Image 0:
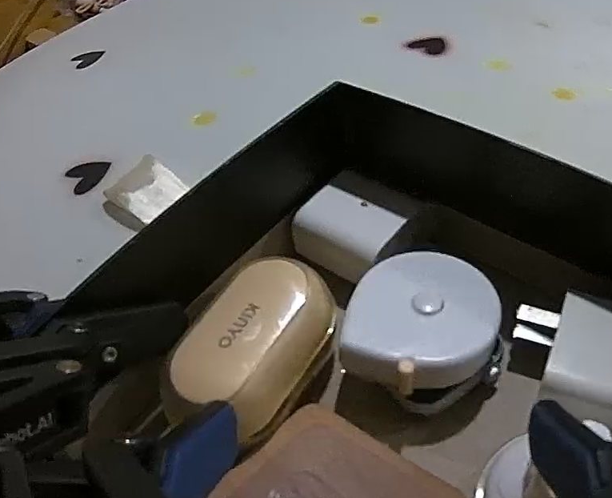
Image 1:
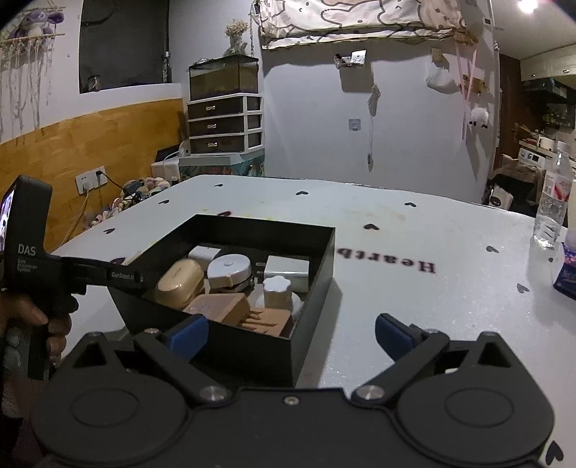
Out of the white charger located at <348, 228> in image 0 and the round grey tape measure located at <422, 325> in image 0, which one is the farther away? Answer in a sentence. Measured from the camera, the farther of the white charger located at <348, 228> in image 0 and the round grey tape measure located at <422, 325> in image 0 is the white charger.
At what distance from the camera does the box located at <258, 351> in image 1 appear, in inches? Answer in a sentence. Seen from the camera, the box located at <258, 351> in image 1 lies at a depth of 7.1 inches.
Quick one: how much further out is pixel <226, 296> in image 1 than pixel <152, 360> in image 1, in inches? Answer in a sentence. Compared with pixel <152, 360> in image 1, pixel <226, 296> in image 1 is farther from the lens by 7.5 inches.
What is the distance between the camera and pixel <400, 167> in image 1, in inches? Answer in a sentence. Relative to the camera, pixel <400, 167> in image 1 sits at a depth of 45.1 inches.
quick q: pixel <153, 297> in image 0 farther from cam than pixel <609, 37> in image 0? no
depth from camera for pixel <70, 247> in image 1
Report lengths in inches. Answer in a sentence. The camera depth at pixel <70, 247> in image 1 is 17.1 inches.
